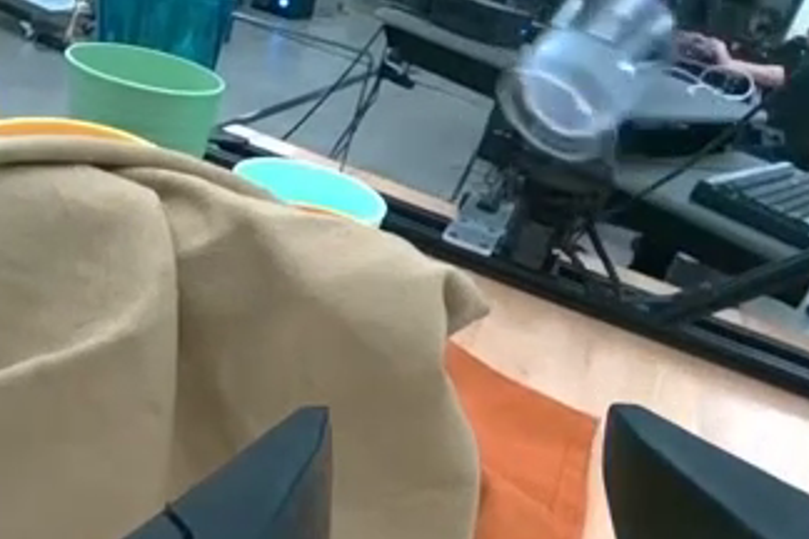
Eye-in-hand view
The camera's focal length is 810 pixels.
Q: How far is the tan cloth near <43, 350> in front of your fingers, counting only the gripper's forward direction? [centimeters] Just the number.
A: 11.4
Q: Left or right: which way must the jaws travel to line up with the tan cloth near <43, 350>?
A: left
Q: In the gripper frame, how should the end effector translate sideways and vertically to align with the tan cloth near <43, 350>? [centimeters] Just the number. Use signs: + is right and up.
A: (-11.1, -3.4)
